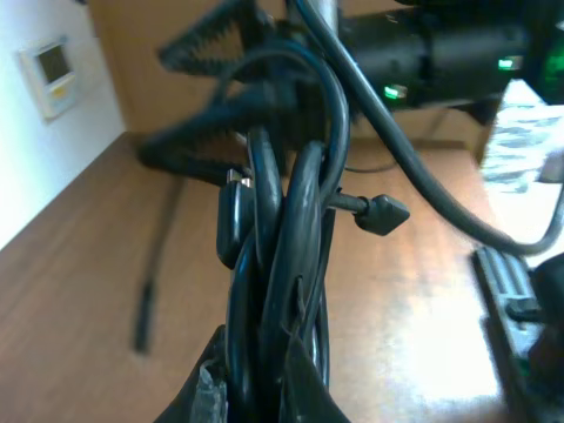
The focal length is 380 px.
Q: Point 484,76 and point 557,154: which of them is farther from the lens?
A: point 557,154
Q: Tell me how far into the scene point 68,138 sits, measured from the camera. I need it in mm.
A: about 758 mm
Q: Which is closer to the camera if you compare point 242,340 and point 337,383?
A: point 242,340
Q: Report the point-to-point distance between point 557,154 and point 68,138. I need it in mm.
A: about 2426 mm
